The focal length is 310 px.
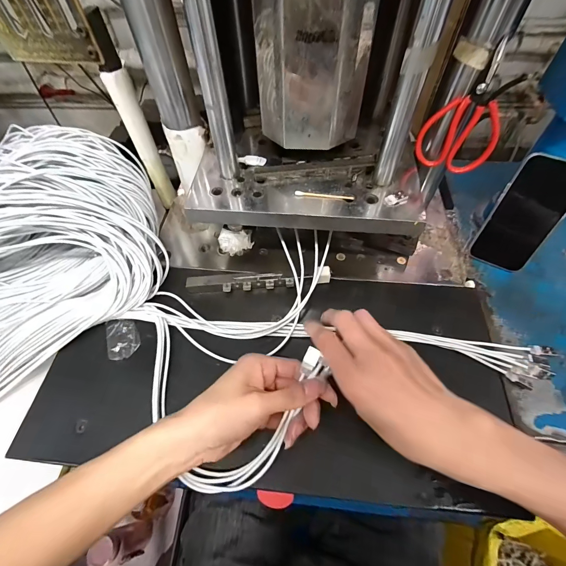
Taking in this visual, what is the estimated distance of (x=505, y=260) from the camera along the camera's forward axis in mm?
449

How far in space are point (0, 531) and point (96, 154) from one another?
399 mm

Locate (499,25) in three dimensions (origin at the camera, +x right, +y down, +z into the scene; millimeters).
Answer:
(202, -241, 286)

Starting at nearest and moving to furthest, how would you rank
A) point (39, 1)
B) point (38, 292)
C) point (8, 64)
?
point (39, 1), point (38, 292), point (8, 64)

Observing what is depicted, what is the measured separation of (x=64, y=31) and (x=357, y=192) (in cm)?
35.9

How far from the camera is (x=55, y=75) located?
161.1 cm

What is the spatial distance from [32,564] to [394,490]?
1.044ft

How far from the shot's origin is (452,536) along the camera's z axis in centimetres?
54.6

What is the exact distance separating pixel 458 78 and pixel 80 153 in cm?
45.8

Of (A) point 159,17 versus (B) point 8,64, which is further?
(B) point 8,64

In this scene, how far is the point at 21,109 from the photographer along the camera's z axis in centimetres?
174.0

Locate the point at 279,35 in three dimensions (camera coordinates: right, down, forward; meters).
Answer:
(-0.003, -0.217, 0.267)

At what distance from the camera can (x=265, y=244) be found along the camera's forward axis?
48.2 cm

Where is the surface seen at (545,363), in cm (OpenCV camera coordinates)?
(30.9, 9.5, 36.0)

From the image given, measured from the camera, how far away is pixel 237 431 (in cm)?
25.7

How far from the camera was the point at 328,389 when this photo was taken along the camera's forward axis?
0.29m

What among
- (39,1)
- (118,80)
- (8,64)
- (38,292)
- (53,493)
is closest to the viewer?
(53,493)

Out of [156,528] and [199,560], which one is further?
[156,528]

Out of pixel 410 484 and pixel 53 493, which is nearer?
pixel 53 493

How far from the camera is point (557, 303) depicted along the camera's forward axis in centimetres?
40.9

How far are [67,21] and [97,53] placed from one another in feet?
0.11

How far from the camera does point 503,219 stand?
0.45 meters

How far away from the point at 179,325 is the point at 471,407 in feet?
1.04
